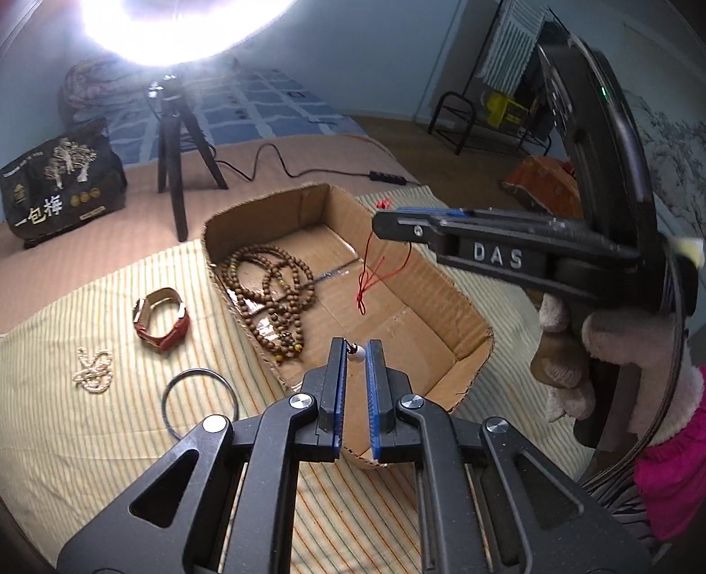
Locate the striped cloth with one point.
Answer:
(106, 425)

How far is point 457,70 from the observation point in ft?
4.936

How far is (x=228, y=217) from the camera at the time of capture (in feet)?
0.804

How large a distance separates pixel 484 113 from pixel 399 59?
0.702 metres

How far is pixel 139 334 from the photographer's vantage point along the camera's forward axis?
19.3cm

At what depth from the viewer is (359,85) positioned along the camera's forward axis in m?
1.411

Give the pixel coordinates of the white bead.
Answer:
(359, 353)

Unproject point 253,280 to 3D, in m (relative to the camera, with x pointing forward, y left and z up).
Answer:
(0.266, 0.100, 0.006)

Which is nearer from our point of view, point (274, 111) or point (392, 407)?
point (392, 407)

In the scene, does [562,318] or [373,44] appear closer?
[562,318]

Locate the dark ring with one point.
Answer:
[200,400]

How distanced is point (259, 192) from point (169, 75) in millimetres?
218

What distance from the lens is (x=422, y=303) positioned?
0.282 m

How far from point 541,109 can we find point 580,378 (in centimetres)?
246.5

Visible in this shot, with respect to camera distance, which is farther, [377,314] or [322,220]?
[322,220]

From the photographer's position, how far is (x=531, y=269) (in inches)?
2.77

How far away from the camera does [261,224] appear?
0.925ft

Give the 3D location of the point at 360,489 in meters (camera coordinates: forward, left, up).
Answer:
(0.179, -0.006, -0.162)

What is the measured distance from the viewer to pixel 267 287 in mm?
251

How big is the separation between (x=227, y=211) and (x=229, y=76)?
2.952 ft

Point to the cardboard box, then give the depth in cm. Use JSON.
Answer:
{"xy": [465, 306], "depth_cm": 24.6}
